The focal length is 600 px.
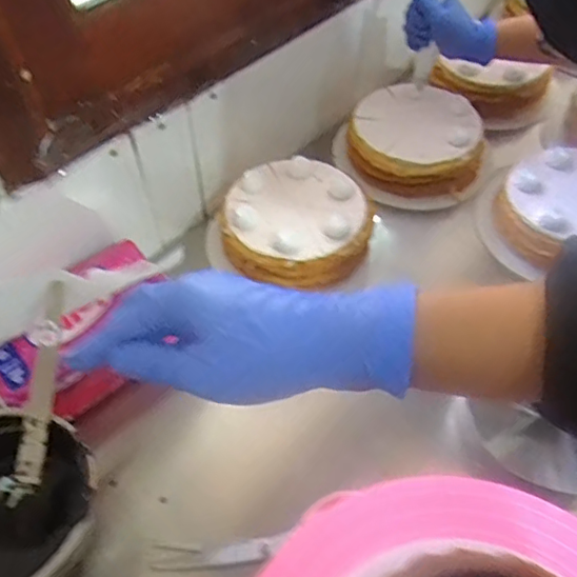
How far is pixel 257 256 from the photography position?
2.138 ft

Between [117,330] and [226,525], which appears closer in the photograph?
[117,330]

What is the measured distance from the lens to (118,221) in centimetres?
66.9

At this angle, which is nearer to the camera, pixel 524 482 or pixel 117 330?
pixel 117 330

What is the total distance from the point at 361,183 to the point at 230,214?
215 mm

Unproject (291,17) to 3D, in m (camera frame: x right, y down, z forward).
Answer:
(0.003, -0.305, 0.674)

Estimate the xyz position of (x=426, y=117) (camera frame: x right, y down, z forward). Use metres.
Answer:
(0.180, -0.223, 0.779)

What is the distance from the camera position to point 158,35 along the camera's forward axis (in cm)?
57.5

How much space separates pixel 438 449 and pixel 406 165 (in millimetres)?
358

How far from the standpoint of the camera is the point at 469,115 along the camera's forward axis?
2.497ft

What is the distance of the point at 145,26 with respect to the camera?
563 mm

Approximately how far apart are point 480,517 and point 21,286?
1.502 ft

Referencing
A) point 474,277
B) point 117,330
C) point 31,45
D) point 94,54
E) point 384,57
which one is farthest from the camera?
point 384,57

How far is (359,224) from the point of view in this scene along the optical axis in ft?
2.179

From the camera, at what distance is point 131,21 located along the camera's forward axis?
21.72 inches

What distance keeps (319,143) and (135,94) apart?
0.373m

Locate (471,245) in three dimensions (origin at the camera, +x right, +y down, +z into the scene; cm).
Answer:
(22.0, -5.1, 72.1)

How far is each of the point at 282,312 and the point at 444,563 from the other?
0.633ft

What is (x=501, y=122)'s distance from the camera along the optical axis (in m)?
0.857

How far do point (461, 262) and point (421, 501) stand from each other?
0.388 meters

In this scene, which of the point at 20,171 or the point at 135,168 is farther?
the point at 135,168

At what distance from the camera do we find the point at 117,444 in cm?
55.3

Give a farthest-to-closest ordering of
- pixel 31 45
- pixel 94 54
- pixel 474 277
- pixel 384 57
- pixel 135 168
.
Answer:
pixel 384 57 → pixel 474 277 → pixel 135 168 → pixel 94 54 → pixel 31 45
